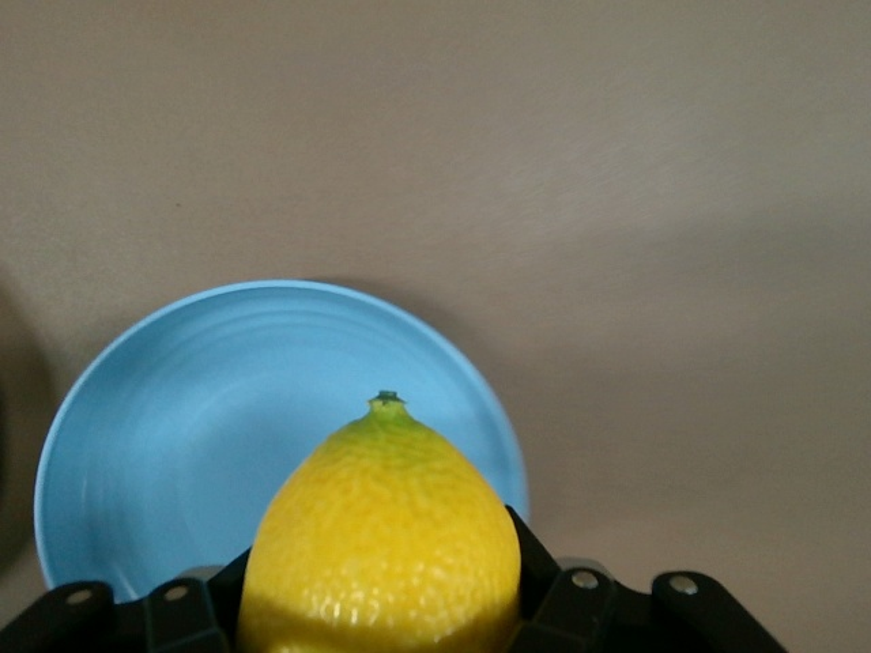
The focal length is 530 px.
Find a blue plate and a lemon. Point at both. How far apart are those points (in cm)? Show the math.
Blue plate: pixel (176, 422), depth ~ 21.7 cm
Lemon: pixel (383, 543), depth ~ 9.7 cm
Difference in the image plane ~ 9.8 cm
Depth difference = 21.7 - 9.7 = 12.0 cm
Total distance = sqrt(difference in the image plane**2 + depth difference**2) = sqrt(9.8**2 + 12.0**2) = 15.5 cm
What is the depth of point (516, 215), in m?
0.230
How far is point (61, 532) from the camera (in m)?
0.205
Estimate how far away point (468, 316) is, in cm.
23.2
